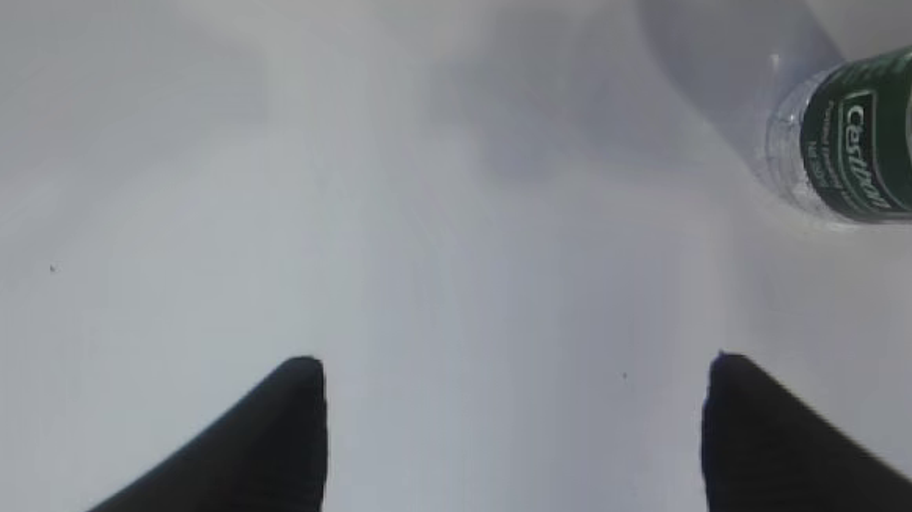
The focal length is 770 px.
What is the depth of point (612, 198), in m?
0.291
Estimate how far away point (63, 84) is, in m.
0.254
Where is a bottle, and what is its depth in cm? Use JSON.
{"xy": [890, 135], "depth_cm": 23.3}
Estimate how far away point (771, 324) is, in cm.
30.3
